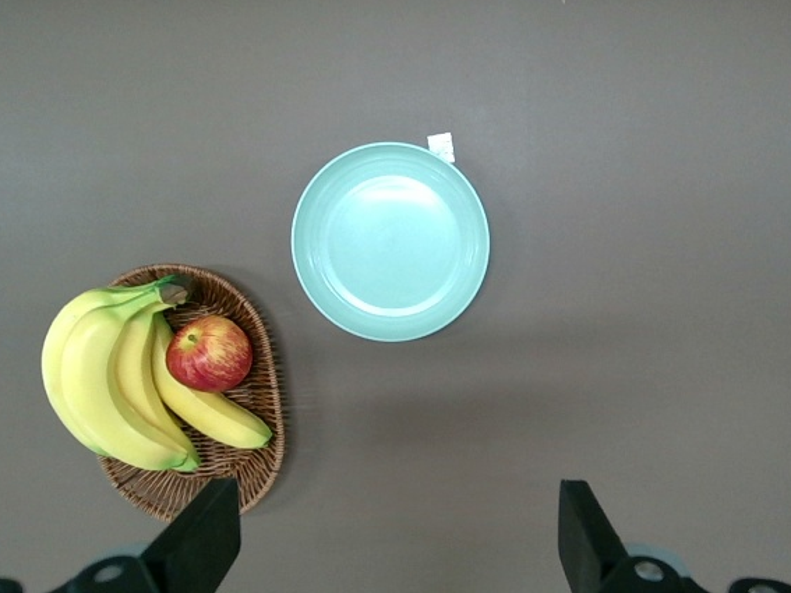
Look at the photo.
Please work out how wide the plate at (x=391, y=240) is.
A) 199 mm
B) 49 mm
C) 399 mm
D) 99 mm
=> A
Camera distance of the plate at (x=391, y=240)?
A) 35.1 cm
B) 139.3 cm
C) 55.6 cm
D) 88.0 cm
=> C
